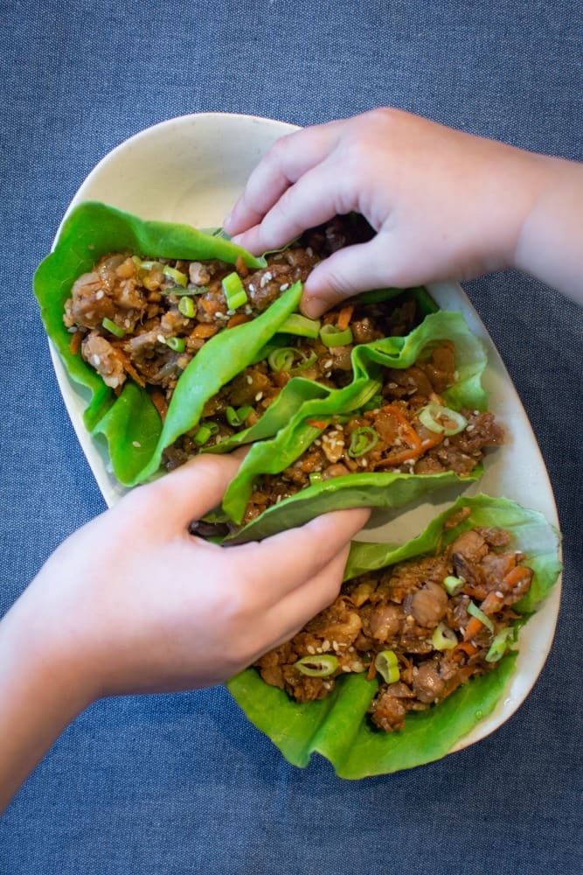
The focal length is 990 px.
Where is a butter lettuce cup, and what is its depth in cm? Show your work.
Pixel: (411, 645)
Opposite edges: (280, 750), (555, 529)
Size in pixels = sqrt((555 - 280)**2 + (750 - 529)**2) = 353 px
Actual size ~ 15.5 cm
Distance = focal length * actual size / size in pixels = 990 * 15.5 / 353 = 43.5 cm
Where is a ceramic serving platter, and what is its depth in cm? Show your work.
Pixel: (204, 196)
Opposite edges: (134, 139), (558, 612)
Size in pixels = sqrt((558 - 134)**2 + (612 - 139)**2) = 635 px
Actual size ~ 28.1 cm
Distance = focal length * actual size / size in pixels = 990 * 28.1 / 635 = 43.8 cm
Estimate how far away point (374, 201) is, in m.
0.387
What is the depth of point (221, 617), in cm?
37.2
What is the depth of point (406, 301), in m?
0.431
